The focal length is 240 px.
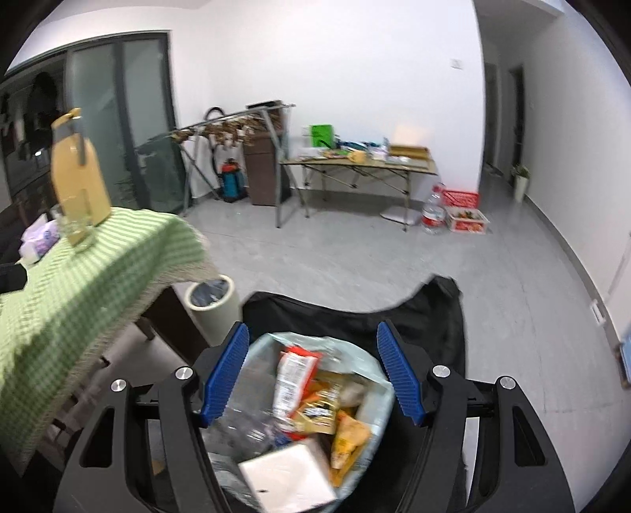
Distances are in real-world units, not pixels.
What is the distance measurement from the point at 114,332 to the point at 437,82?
7.325ft

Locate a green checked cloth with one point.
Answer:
(79, 284)

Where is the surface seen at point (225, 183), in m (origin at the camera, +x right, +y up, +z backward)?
(-0.974, 0.864, -2.474)

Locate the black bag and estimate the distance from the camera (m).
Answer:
(355, 316), 0.481 m

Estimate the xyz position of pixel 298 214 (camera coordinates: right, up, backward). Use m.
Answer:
(-0.134, 0.409, -2.077)

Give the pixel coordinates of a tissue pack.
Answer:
[40, 241]

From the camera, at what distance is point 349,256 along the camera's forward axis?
1504 millimetres

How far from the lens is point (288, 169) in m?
2.188

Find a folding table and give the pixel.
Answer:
(359,166)

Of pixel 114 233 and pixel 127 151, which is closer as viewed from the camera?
pixel 114 233

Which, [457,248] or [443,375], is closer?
[443,375]

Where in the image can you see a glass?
[79,233]

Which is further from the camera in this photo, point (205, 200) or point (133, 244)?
point (205, 200)

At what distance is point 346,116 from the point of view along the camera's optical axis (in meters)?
1.810

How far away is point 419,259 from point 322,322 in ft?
3.689

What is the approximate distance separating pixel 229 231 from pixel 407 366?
6.722 feet

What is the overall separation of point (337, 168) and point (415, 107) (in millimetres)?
889

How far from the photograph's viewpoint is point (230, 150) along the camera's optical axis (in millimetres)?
2441

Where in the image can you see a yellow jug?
[79, 186]

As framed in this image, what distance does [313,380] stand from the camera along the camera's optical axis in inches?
12.67

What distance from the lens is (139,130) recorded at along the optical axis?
173.7cm

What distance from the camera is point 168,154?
2184mm

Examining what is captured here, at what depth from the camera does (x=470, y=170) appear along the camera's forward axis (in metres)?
1.619
